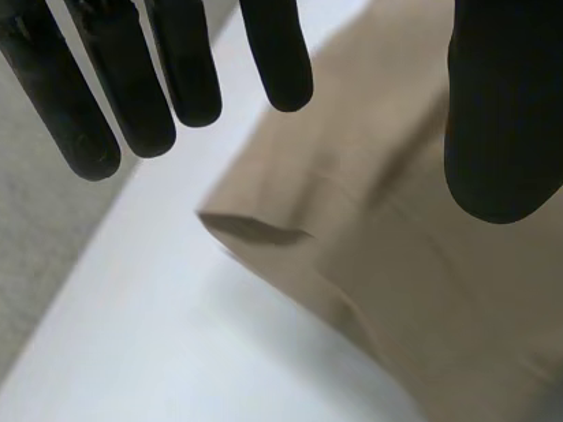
So how far away from us is point (119, 357) in this picture, in cm? Format: JSON
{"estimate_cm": 40}

So how far away from us is point (53, 189) in this picture, in cm? Format: JSON
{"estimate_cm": 55}

So how far away from us is point (232, 71) in this picture, in cm? Format: JSON
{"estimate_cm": 53}

So how far away from us is point (96, 320) in this picture, in cm? Format: JSON
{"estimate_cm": 46}

So how far away from us is point (123, 148) in this picture, in cm? Format: JSON
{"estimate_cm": 59}

So how far away from us is point (18, 322) in this picture, in cm? Format: JSON
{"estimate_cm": 55}

Calculate the distance from point (53, 189) to point (96, 320). Measure in cm. Format: JSON
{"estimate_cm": 17}

